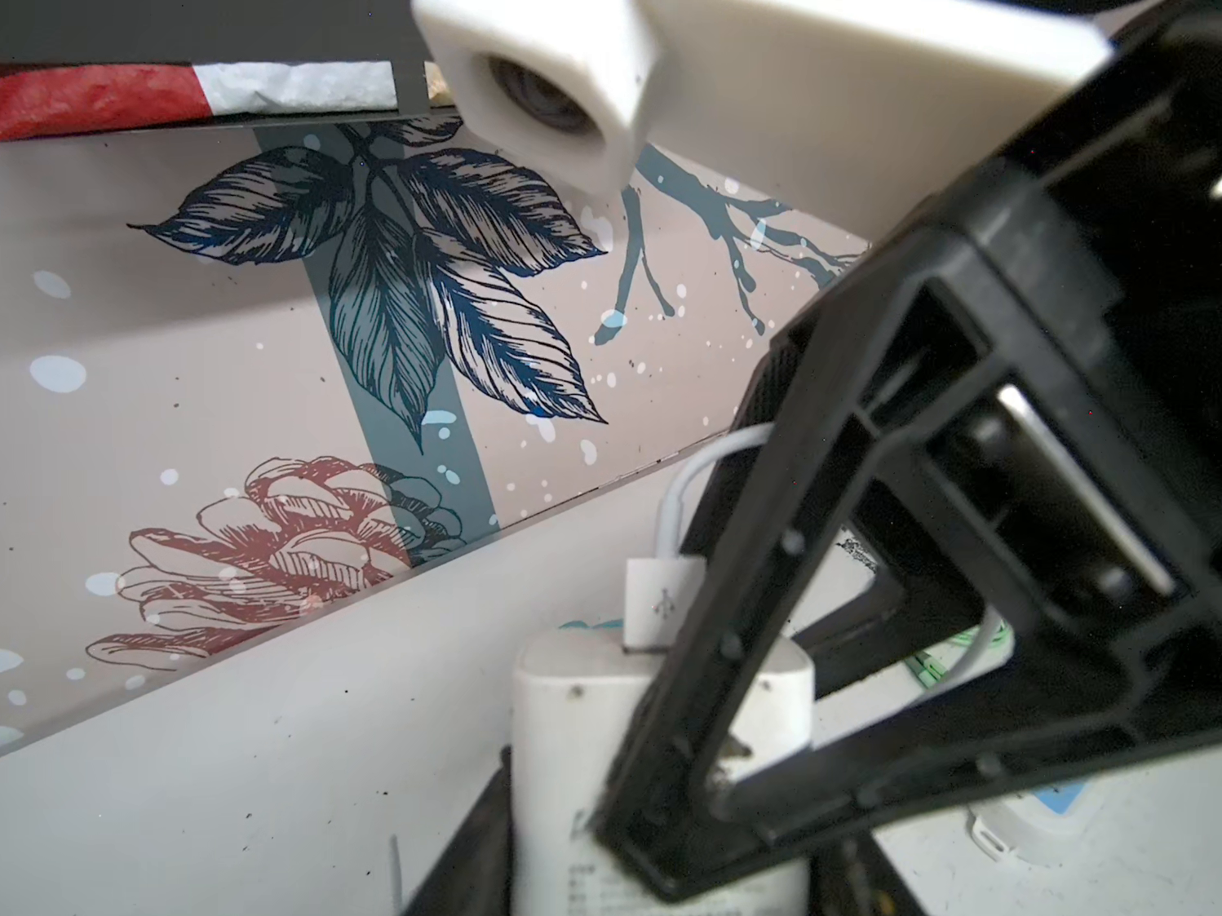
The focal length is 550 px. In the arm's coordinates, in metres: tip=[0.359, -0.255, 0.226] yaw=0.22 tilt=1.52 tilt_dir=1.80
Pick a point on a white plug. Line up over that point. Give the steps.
White plug: pixel (659, 601)
Where the gripper would land: (658, 789)
Offset right in the image ≈ 0.002 m
Offset up in the image ≈ 0.008 m
Image right, in the arm's axes = (cos(yaw), sin(yaw)) = (cos(0.22), sin(0.22)) = (0.976, 0.218)
Image up, in the arm's axes = (-sin(yaw), cos(yaw)) = (-0.218, 0.976)
Move = offset right · image right + offset up · image up = 0.002 · (0.976, 0.218) + 0.008 · (-0.218, 0.976) = (0.000, 0.008) m
Target = tip + move = (0.359, -0.255) + (0.000, 0.008) = (0.359, -0.247) m
Distance to move = √(0.000² + 0.008²) = 0.008 m
Lined up before moving (within 0.02 m)? 0.008 < 0.02, so yes
